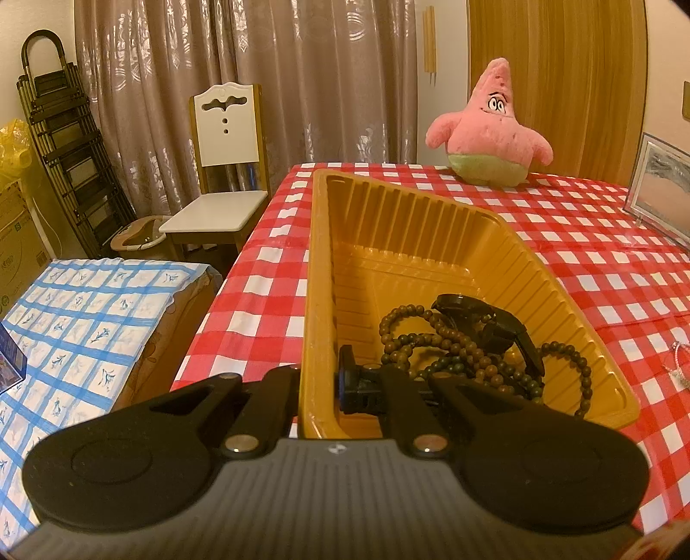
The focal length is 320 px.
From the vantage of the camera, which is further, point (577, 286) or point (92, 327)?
point (92, 327)

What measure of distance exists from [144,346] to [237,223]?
695mm

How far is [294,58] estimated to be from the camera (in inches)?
47.19

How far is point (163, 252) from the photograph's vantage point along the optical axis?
1.375 m

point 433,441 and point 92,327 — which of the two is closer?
point 433,441

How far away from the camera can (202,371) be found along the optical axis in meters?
0.238

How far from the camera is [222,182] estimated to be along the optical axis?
5.067 feet

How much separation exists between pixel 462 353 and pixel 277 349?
146mm

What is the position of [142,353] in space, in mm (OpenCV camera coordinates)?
(-434, 183, 613)

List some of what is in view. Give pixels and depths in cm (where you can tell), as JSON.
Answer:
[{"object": "thin silver chain", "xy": [678, 369]}, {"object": "brown bead necklace", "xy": [456, 348]}, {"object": "orange plastic tray", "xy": [414, 223], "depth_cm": 31.9}, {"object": "black watch", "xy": [487, 320], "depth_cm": 21.2}, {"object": "folded ladder", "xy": [64, 146]}, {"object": "pink star plush", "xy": [491, 129], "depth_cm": 45.4}]

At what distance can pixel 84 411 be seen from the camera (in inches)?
18.21

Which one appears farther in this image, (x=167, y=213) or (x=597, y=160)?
(x=167, y=213)

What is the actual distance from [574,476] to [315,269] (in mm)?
138

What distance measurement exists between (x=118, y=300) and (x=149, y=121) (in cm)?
116.1

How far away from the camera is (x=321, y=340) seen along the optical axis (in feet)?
0.404

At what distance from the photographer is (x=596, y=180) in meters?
0.567

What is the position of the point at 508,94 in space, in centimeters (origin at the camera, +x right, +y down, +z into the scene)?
(31.3, -32.4, 45.8)

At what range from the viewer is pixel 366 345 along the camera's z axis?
0.717 ft
